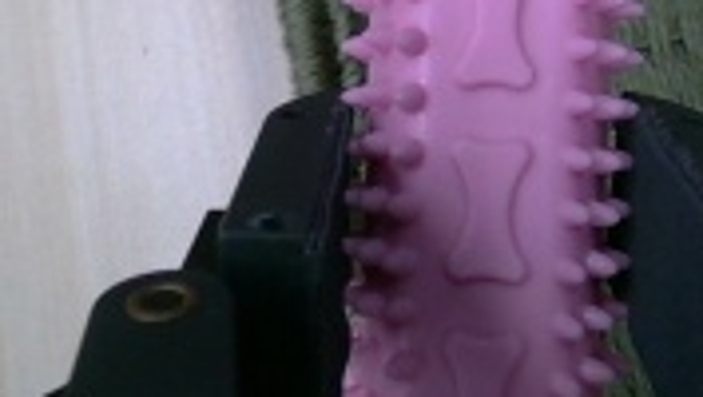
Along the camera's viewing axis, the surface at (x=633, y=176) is 9 cm out.
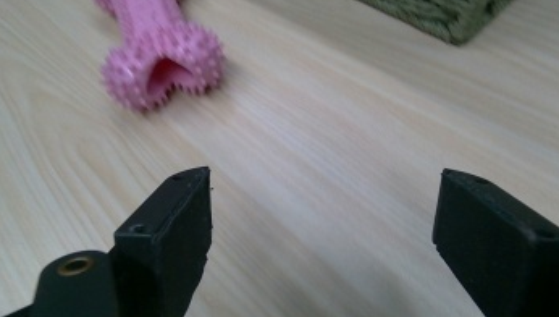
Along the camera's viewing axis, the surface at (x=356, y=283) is 12 cm out.
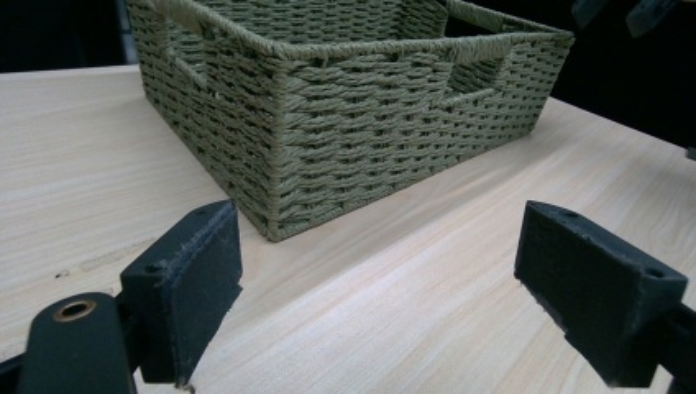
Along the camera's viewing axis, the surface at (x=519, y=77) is 35 cm out.
